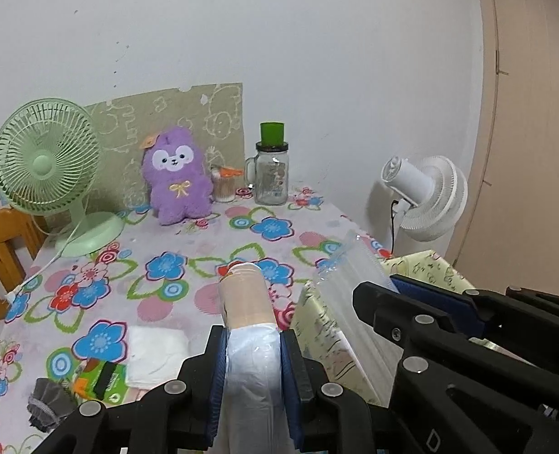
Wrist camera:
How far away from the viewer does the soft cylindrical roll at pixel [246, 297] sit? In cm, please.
12.1cm
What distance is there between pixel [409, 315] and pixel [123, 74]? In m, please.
0.686m
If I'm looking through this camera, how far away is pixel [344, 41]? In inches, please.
25.9in
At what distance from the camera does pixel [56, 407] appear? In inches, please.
6.9in
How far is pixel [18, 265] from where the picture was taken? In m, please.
0.525m
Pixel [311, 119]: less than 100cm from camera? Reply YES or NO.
YES
